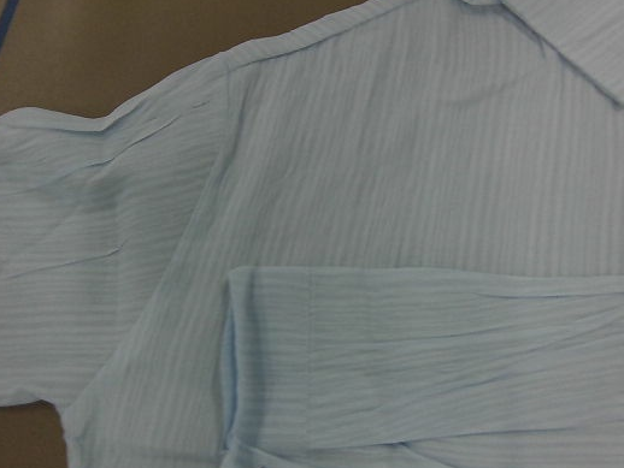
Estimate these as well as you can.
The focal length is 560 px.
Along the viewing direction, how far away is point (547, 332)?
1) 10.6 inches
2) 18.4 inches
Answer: 1) 10.6 inches
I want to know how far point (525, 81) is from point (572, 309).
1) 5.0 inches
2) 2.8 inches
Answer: 1) 5.0 inches
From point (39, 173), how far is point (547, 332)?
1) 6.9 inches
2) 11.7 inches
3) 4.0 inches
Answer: 2) 11.7 inches
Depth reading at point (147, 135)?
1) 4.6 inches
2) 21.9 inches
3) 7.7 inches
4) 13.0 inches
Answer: 4) 13.0 inches
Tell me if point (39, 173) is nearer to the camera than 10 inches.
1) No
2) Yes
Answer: 1) No
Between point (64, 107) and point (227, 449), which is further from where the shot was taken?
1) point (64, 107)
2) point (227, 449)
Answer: 1) point (64, 107)
